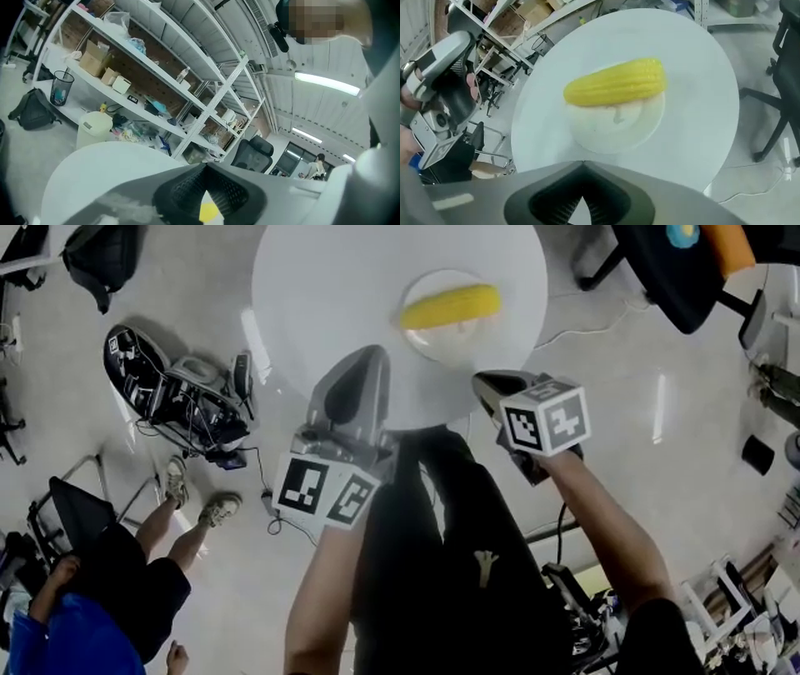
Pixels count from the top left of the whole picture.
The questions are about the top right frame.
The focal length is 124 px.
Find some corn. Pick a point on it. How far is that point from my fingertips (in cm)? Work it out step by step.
Where the fingertips would meet: pixel (575, 160), depth ≈ 10.7 cm
Corn: pixel (615, 83), depth ≈ 15.5 cm
Forward = object depth - fingertip depth = 15.5 - 10.7 = 4.8 cm
Right of the fingertips ≈ 4.8 cm
Down from the fingertips ≈ -7.7 cm
Straight-line distance = √(forward² + right² + down²) = √(4.8² + 4.8² + (-7.7)²) = 10.3 cm
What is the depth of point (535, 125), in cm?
29.3
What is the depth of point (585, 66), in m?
0.29
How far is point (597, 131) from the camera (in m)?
0.20
